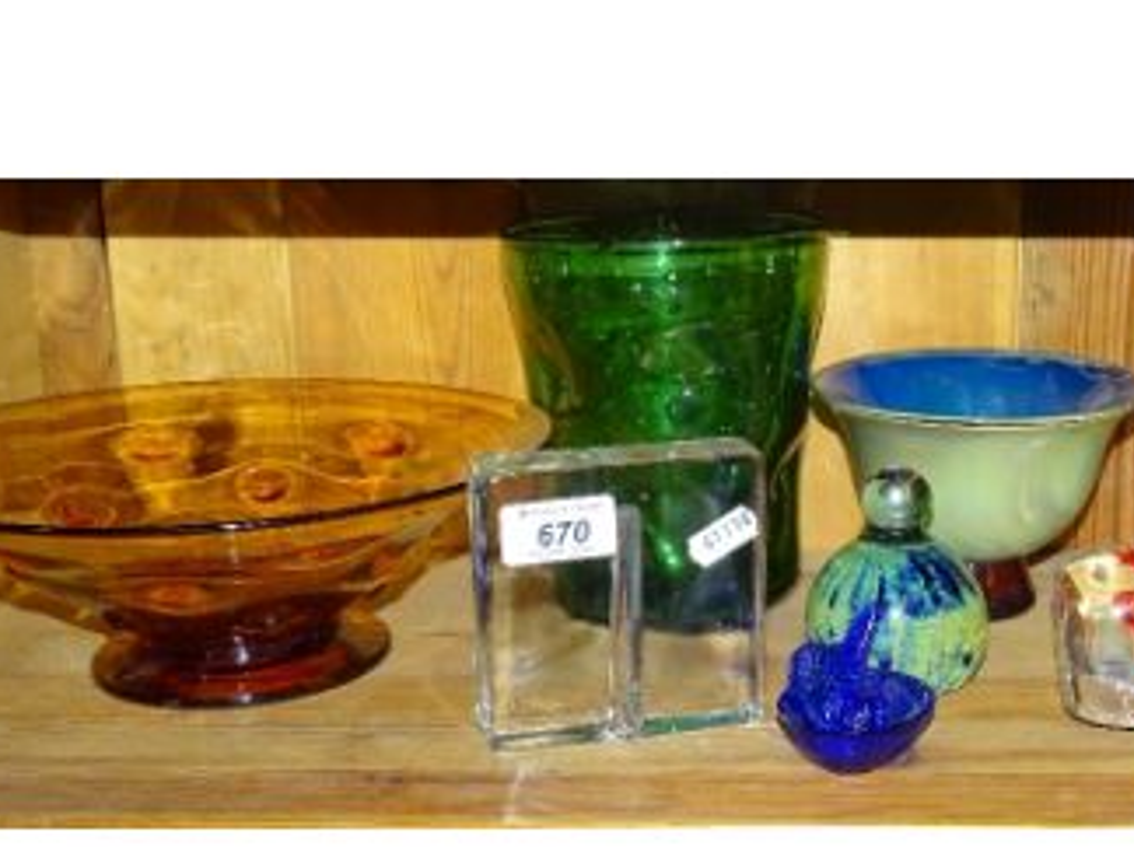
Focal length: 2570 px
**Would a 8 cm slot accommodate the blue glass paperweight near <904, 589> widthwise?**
yes

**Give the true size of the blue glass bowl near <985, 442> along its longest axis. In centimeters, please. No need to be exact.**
around 11 cm

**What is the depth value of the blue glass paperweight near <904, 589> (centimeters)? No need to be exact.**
around 90 cm

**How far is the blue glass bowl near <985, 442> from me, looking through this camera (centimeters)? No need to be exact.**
around 92 cm

